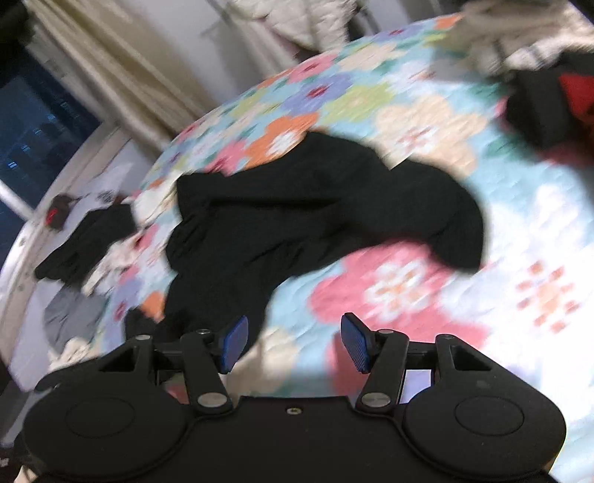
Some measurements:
### closest to cam between the point at x=366, y=262 and the point at x=163, y=263?
point at x=366, y=262

### which is deeper the point at x=377, y=51 or the point at x=500, y=242
point at x=377, y=51

### As seen in the photo, which lies farther from the camera: the point at x=332, y=105 or the point at x=270, y=292?
point at x=332, y=105

### Please verify whether the lens is less than 230 centimetres from the point at x=154, y=95.
Yes.

